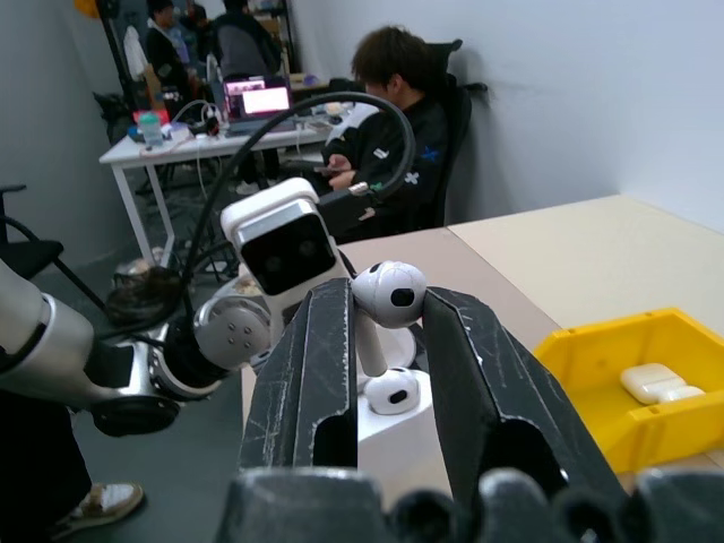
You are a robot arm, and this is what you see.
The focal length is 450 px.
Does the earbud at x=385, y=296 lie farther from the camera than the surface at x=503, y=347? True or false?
True
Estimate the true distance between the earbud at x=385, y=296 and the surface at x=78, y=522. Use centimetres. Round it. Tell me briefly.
159 centimetres
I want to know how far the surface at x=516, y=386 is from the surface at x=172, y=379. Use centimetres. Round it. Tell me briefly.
Estimated: 33 centimetres.
